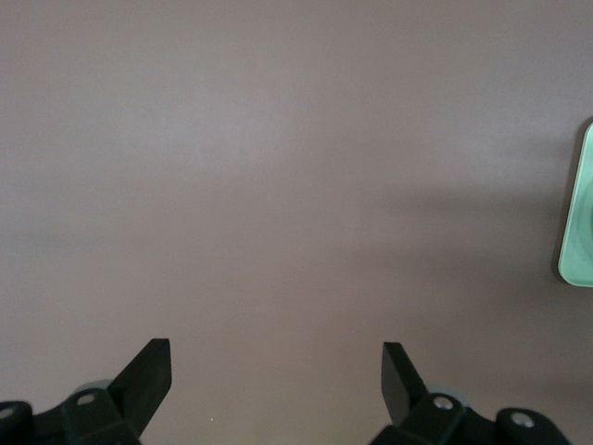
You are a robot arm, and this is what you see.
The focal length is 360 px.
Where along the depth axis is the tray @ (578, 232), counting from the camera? 55.3cm
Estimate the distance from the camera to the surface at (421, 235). 58.0cm
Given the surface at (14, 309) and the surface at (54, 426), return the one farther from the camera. The surface at (14, 309)
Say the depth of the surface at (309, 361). 63.2cm
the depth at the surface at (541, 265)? 57.5cm
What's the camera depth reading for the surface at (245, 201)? 59.0cm
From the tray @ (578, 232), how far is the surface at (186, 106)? 64.6cm
